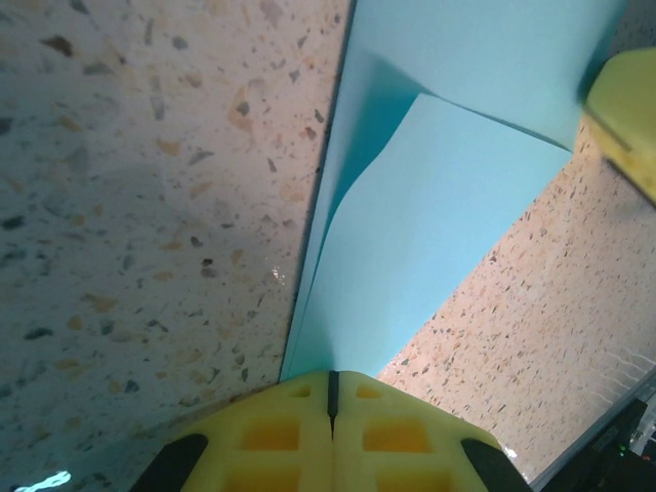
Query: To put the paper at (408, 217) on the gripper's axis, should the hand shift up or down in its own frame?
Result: Up
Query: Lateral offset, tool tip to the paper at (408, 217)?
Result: Right: 1.7cm
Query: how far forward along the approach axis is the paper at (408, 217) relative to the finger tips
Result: About 1.7cm
